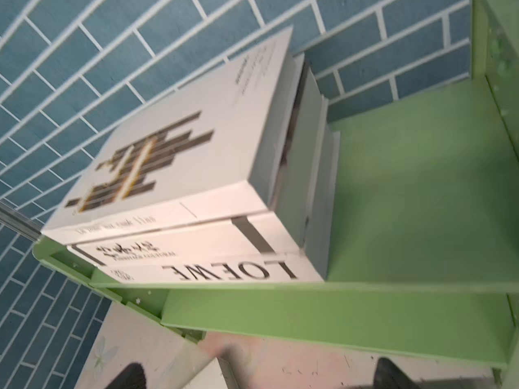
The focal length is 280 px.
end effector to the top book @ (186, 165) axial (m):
0.139
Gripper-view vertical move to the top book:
up
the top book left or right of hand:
left
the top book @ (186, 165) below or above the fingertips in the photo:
above
